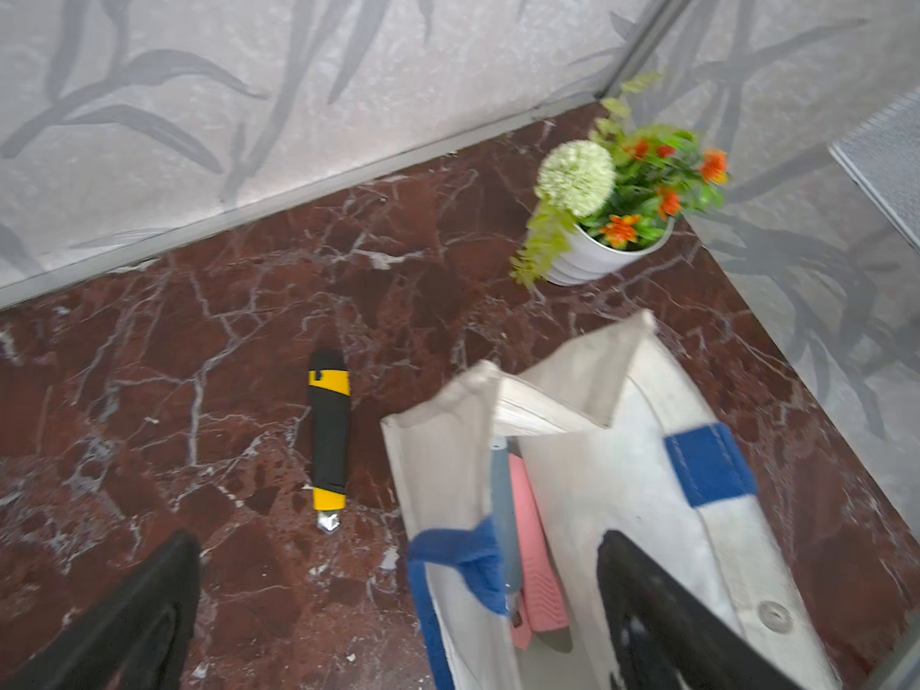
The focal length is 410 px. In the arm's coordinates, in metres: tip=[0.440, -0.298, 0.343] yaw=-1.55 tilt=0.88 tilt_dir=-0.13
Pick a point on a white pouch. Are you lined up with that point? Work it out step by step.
White pouch: pixel (613, 476)
Going straight down, the gripper lands at: (345, 517)
Error right in the picture: about 0.170 m
Error up in the picture: about 0.025 m
Picture right, in the arm's axes = (cos(yaw), sin(yaw)) = (cos(-1.55), sin(-1.55)) = (0.021, -1.000)
Picture up, in the arm's axes = (-sin(yaw), cos(yaw)) = (1.000, 0.021)
Move = error right * picture right + error up * picture up = 0.170 * (0.021, -1.000) + 0.025 * (1.000, 0.021) = (0.029, -0.169) m
Goal = tip + move = (0.440, -0.298) + (0.029, -0.169) = (0.469, -0.467) m
Distance to move = sqrt(0.029^2 + (-0.169)^2) = 0.171 m
Lined up (within 0.02 m)? 0.171 >= 0.02, so no
